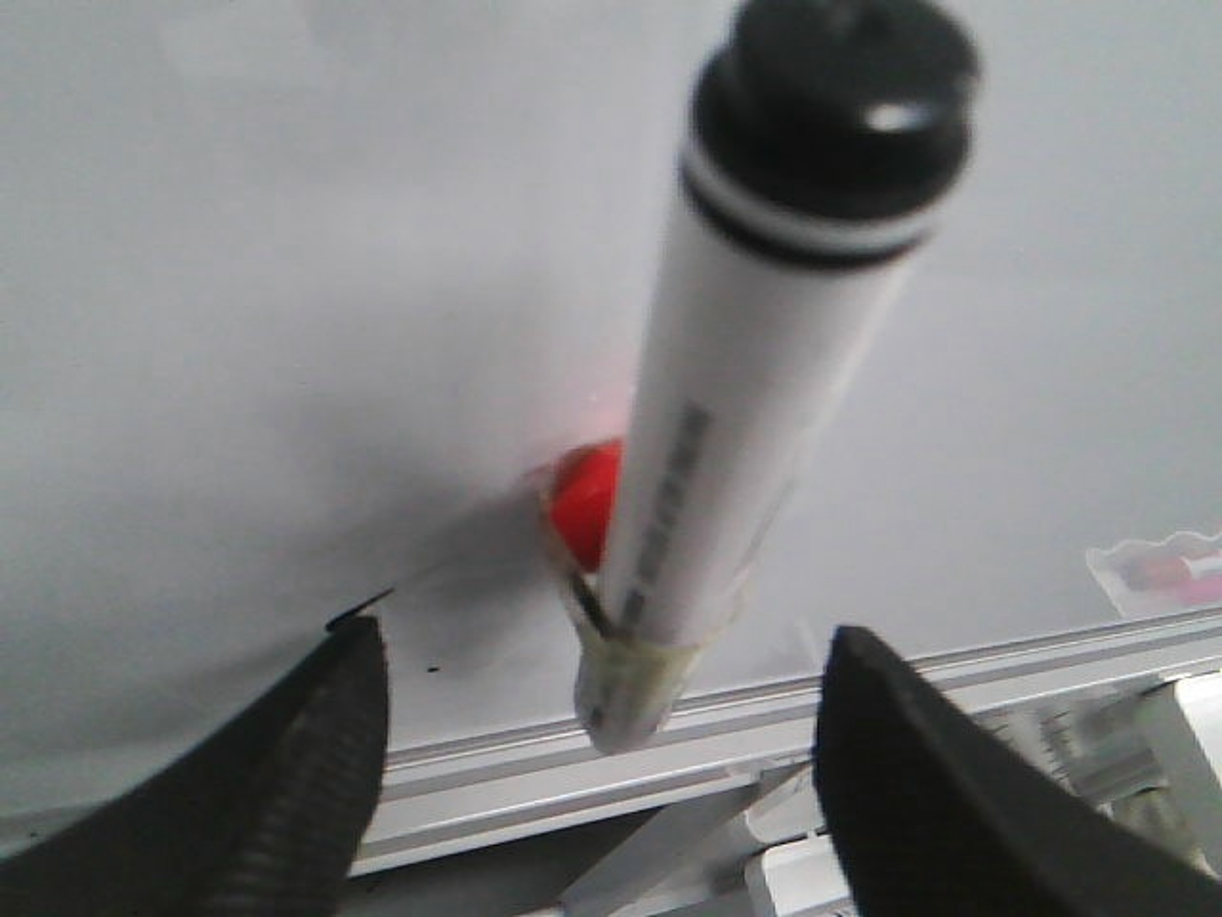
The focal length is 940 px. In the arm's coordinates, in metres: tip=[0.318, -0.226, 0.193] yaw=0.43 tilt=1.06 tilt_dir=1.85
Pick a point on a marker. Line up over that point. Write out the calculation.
Marker: pixel (825, 148)
Going straight down, the gripper lands at: (608, 688)
Offset right in the image ≈ -0.015 m (measured parallel to the ground, though from here the point appears right of the landing spot)
Offset up in the image ≈ -0.006 m (measured parallel to the ground, though from here the point appears above the landing spot)
Image right, in the arm's axes = (cos(yaw), sin(yaw)) = (cos(0.43), sin(0.43)) = (0.909, 0.417)
Image up, in the arm's axes = (-sin(yaw), cos(yaw)) = (-0.417, 0.909)
Move = offset right × image right + offset up × image up = -0.015 × (0.909, 0.417) + (-0.006) × (-0.417, 0.909) = (-0.011, -0.012) m
New position = tip + move = (0.318, -0.226) + (-0.011, -0.012) = (0.307, -0.238) m
Distance to move = √((-0.011)² + (-0.012)²) = 0.016 m
Already lined up (within 0.02 m)? 0.016 < 0.02, so yes
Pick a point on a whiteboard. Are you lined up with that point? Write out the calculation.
Whiteboard: pixel (329, 247)
Going straight down, the gripper lands at: (608, 688)
Offset right in the image ≈ -0.040 m
Offset up in the image ≈ 0.012 m
Image right, in the arm's axes = (cos(yaw), sin(yaw)) = (cos(0.43), sin(0.43)) = (0.909, 0.417)
Image up, in the arm's axes = (-sin(yaw), cos(yaw)) = (-0.417, 0.909)
Move = offset right × image right + offset up × image up = -0.040 × (0.909, 0.417) + 0.012 × (-0.417, 0.909) = (-0.041, -0.006) m
New position = tip + move = (0.318, -0.226) + (-0.041, -0.006) = (0.277, -0.232) m
Distance to move = √((-0.041)² + (-0.006)²) = 0.041 m
Lined up (within 0.02 m)? 0.041 ≥ 0.02, so no
